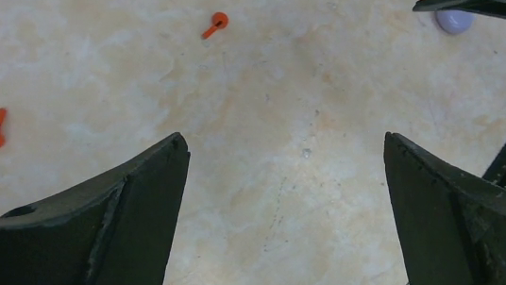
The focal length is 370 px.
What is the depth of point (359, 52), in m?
0.417
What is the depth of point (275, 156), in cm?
35.1
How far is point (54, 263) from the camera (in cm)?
6.5
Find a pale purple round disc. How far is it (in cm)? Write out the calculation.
Location: (454, 22)
Endpoints: (437, 22), (472, 22)
Apparent span = 472 - 437 = 35 px
Actual span: about 4.4 cm
Distance from the camera = focal length * actual span / apparent span = 370 * 4.4 / 35 = 46.5 cm
